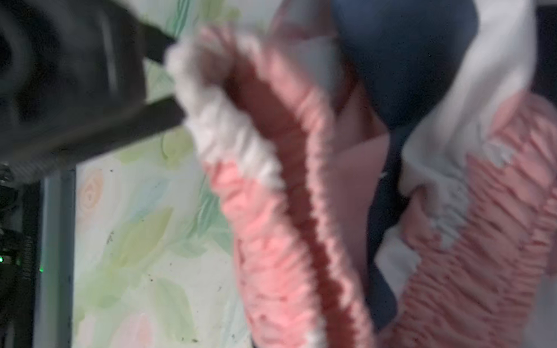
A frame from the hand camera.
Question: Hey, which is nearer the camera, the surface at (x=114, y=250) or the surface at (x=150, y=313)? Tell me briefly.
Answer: The surface at (x=150, y=313), it seems.

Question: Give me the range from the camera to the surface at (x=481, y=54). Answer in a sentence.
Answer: Its depth is about 81 millimeters.

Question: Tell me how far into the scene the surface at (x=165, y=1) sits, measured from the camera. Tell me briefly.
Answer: About 310 millimeters.

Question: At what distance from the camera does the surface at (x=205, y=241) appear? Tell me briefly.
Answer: Approximately 198 millimeters.

